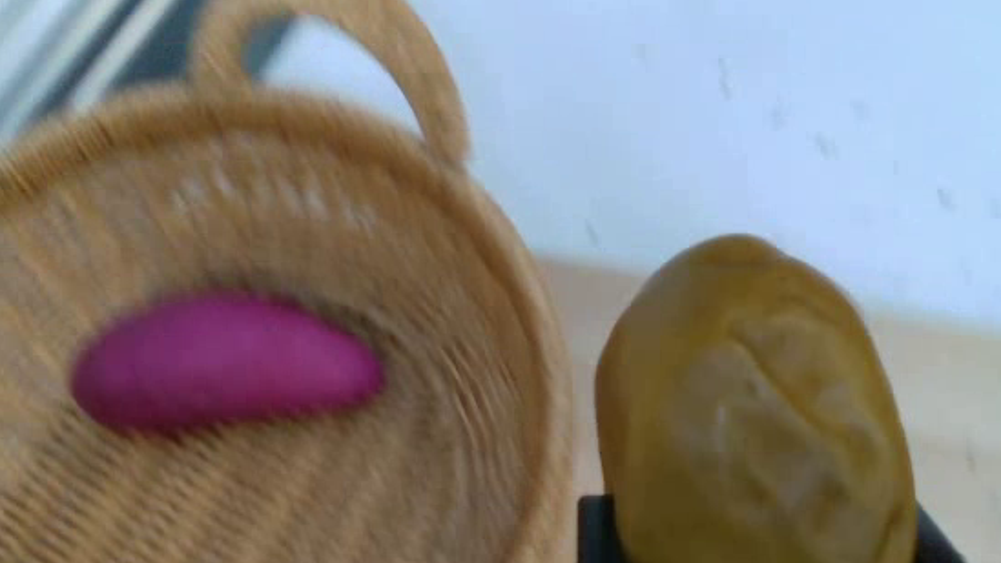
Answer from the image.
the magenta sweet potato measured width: 5 centimetres.
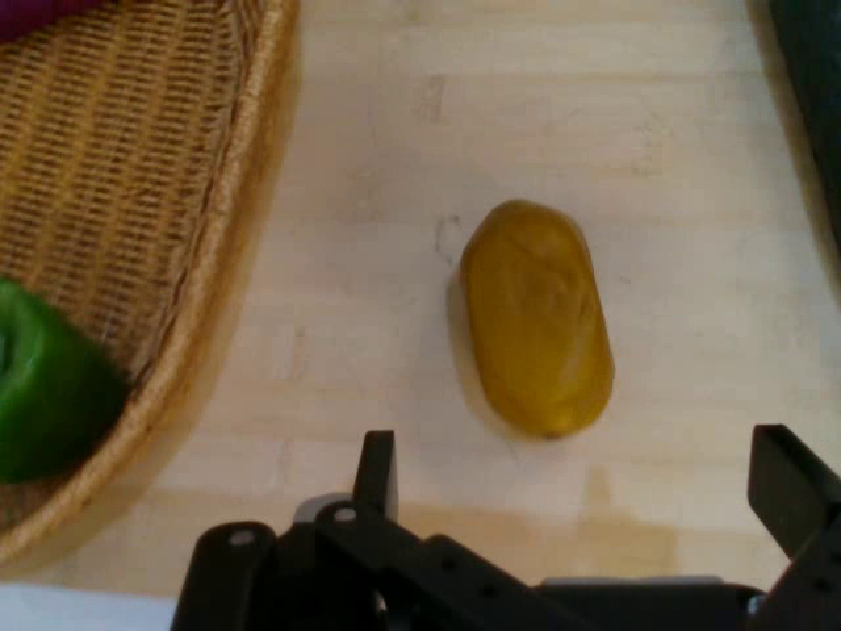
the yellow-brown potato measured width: 5 centimetres.
